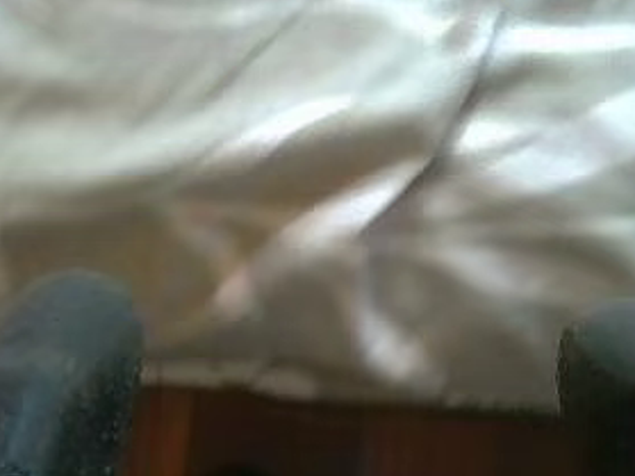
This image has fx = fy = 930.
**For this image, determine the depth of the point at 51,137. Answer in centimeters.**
approximately 24.8 cm

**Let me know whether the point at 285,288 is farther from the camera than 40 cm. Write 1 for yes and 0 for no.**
0

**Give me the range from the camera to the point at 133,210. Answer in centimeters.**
approximately 25.3 cm

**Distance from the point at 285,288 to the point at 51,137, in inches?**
approximately 3.1 in

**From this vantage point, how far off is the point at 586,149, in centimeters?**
approximately 26.2 cm

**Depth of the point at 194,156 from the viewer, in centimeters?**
approximately 24.9 cm

